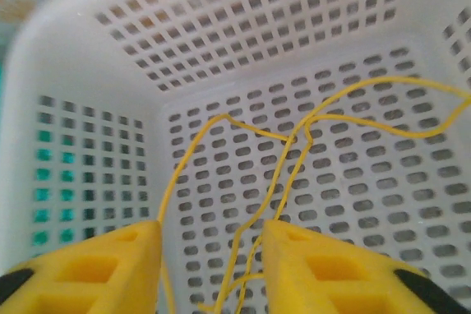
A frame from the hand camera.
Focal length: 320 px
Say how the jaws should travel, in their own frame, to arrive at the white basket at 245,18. 2.0 cm to the right / 4.0 cm up / 12.8 cm forward
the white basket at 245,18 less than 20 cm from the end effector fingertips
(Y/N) Y
